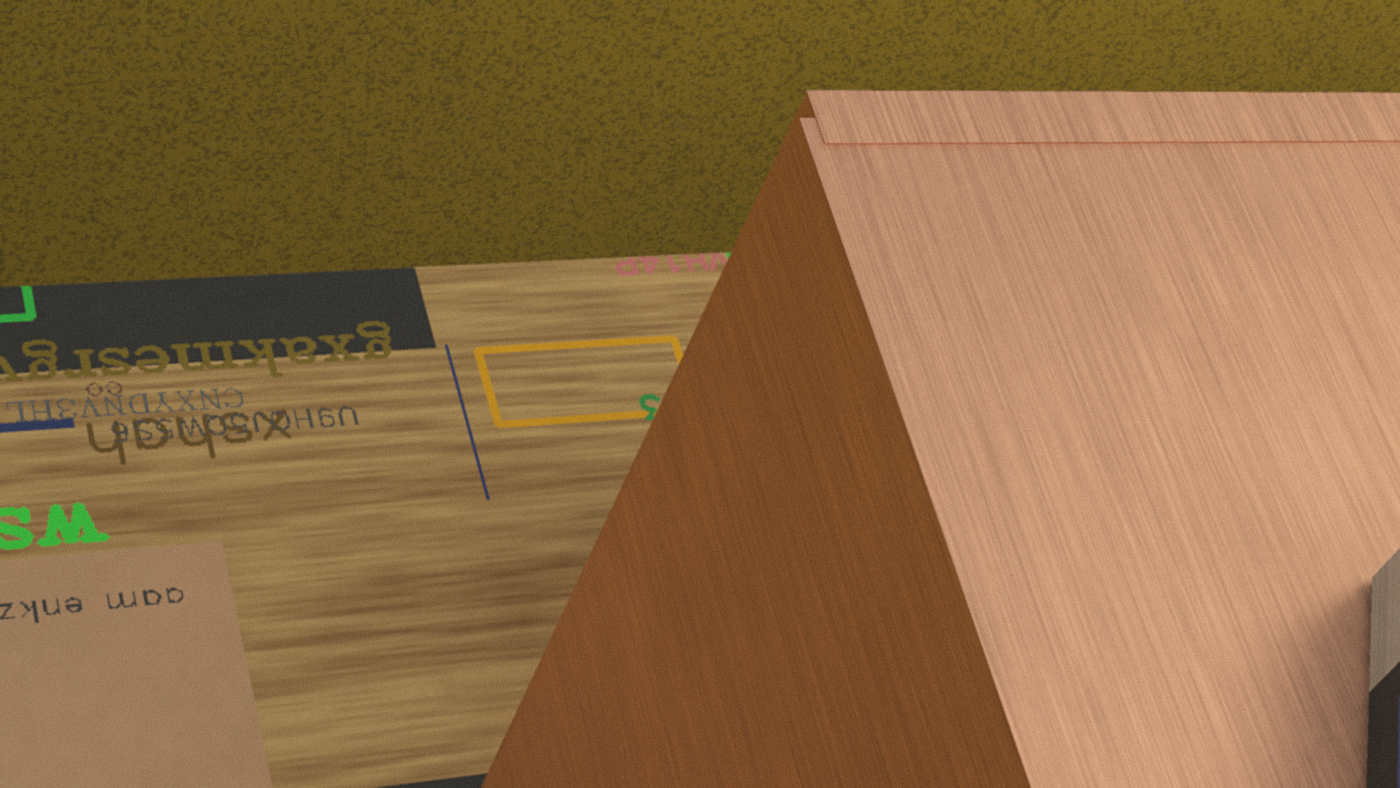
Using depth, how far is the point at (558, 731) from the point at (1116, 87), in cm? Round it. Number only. 80
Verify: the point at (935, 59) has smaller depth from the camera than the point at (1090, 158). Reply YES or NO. NO
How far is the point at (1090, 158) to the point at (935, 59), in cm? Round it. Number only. 80
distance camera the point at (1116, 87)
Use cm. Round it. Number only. 139
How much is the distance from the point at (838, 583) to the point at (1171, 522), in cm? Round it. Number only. 7
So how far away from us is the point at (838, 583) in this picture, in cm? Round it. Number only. 51
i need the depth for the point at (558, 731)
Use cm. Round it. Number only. 68
